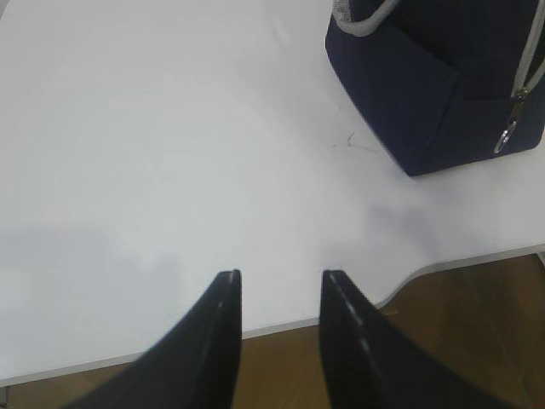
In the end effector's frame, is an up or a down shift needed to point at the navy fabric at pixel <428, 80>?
Up.
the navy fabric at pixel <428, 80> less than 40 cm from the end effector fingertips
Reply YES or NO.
YES.
